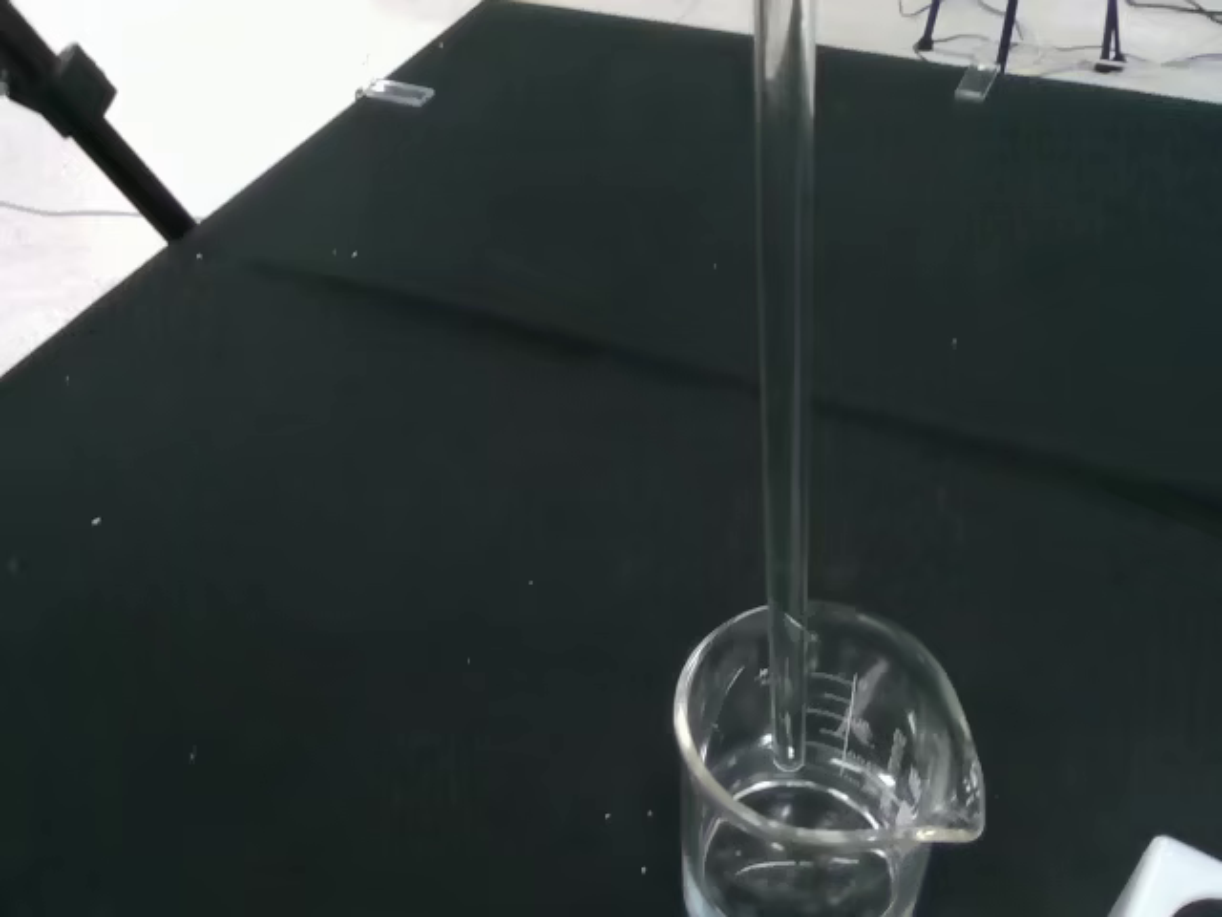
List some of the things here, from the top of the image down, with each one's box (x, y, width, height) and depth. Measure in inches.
black tripod: [0, 0, 197, 241]; 22.4 in
black tripod: [916, 0, 209, 73]; 86.2 in
white plastic object: [955, 61, 44, 42]; 27.8 in
white plastic object: [357, 78, 78, 31]; 28.3 in
glass beaker: [674, 604, 309, 313]; 12.5 in

